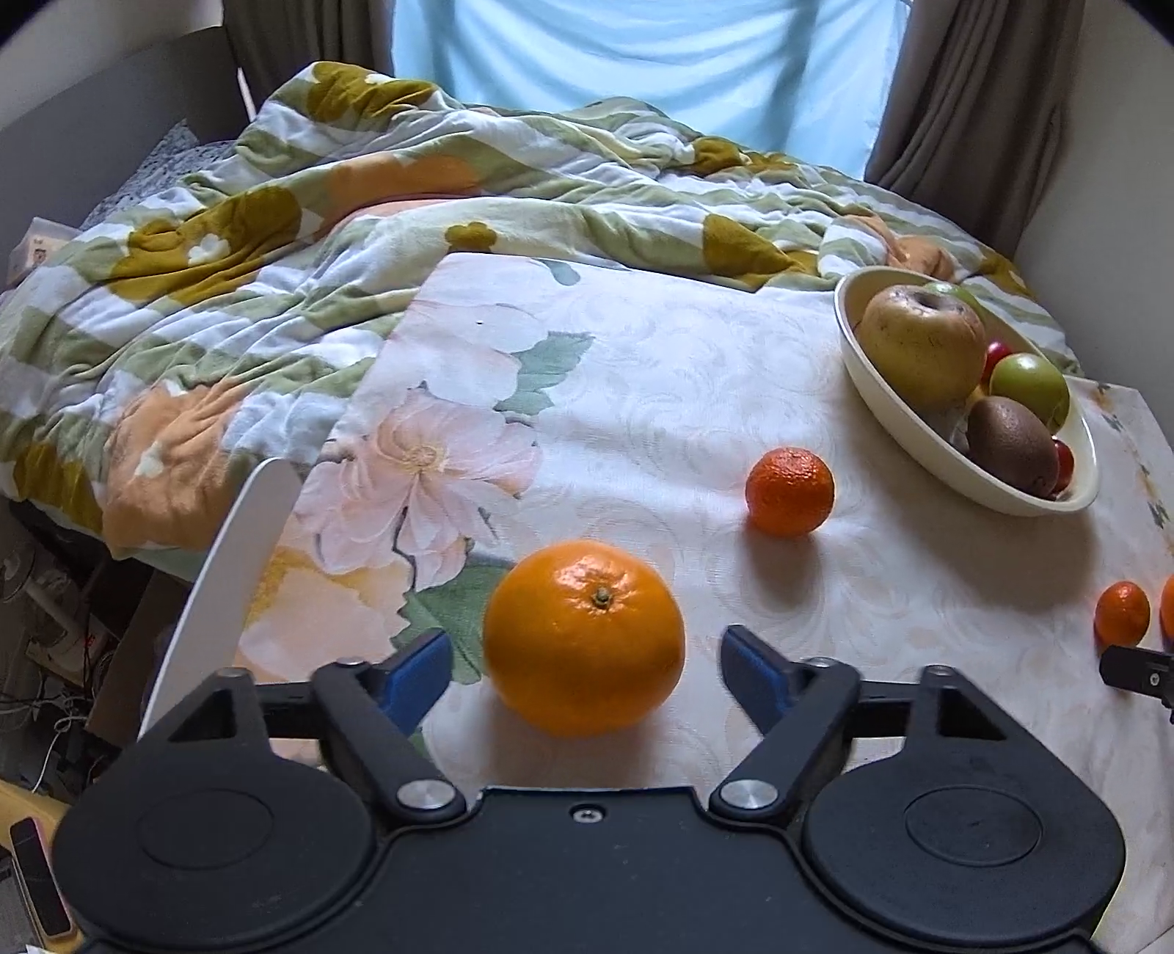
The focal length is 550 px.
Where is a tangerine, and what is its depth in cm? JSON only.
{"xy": [585, 630], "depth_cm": 13.7}
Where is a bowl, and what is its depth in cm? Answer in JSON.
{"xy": [899, 419], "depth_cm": 22.1}
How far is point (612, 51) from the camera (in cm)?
101.1
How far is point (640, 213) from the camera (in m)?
0.65
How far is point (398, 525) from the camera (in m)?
0.20
